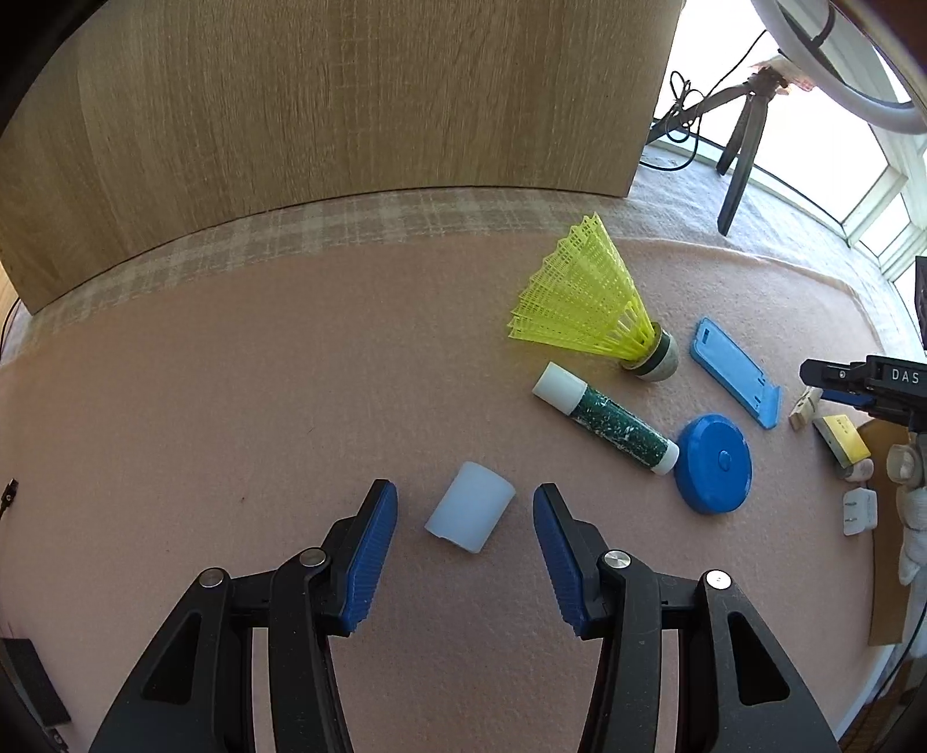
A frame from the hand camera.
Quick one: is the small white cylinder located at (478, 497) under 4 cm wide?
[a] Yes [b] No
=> a
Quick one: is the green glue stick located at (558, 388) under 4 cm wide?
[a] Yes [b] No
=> a
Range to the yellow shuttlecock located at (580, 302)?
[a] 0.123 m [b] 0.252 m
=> a
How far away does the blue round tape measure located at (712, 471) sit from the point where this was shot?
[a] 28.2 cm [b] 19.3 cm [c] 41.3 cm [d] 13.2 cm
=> d
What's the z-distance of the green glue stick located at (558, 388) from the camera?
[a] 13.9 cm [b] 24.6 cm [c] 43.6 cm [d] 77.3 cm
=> a
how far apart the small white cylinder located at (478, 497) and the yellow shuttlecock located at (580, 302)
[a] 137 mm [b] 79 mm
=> b
